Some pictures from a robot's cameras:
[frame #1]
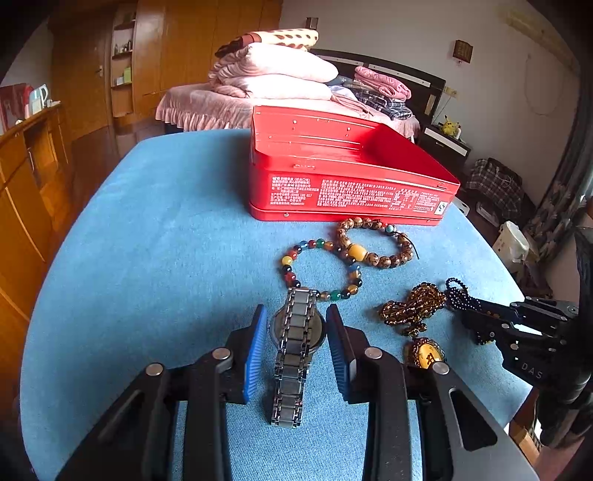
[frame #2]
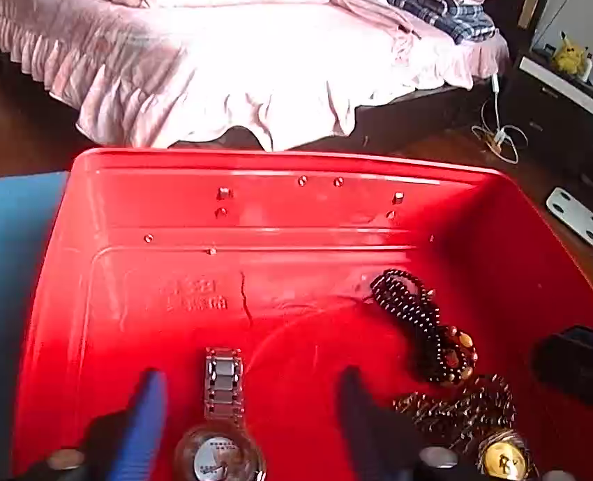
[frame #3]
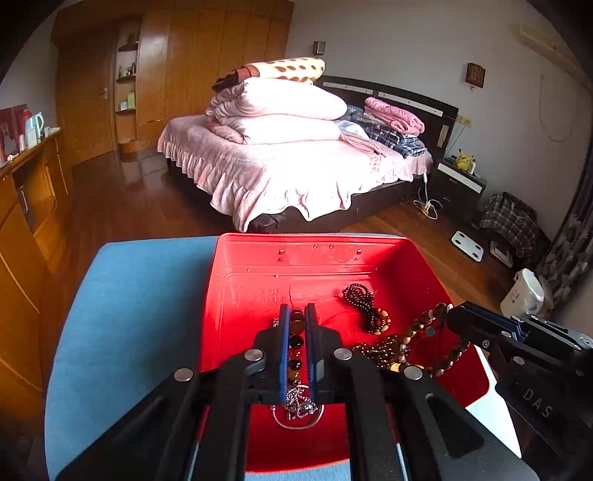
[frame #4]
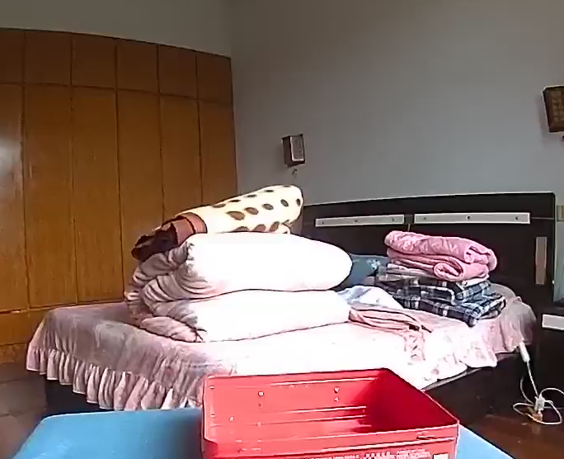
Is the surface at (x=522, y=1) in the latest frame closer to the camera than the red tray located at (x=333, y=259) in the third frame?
No
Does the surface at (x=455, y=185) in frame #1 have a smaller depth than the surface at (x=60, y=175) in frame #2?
Yes
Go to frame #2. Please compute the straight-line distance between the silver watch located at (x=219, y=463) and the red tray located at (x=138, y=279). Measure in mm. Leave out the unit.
112
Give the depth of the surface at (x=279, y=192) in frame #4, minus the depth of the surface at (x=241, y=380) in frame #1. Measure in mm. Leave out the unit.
1681
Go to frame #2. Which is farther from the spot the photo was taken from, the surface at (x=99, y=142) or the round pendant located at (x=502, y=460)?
surface at (x=99, y=142)
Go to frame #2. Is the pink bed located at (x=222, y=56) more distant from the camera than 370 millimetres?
Yes
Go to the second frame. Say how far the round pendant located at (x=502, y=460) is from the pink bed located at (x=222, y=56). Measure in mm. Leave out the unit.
769
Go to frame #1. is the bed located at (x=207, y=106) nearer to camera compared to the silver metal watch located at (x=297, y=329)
No
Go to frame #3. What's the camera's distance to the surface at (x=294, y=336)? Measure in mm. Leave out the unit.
120
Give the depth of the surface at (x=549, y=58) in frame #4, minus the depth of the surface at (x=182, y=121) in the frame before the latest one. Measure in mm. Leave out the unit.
1084
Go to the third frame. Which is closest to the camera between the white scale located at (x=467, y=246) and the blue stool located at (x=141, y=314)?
blue stool
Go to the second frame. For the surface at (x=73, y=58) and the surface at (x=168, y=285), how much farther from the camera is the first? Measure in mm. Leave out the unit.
678
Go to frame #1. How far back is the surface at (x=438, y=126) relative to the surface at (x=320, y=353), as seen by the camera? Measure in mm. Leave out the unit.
1581
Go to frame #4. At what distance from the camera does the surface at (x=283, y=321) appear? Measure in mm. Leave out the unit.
1579
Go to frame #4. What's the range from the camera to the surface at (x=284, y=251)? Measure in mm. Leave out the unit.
1634
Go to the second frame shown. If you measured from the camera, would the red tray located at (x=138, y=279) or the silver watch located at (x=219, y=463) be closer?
silver watch
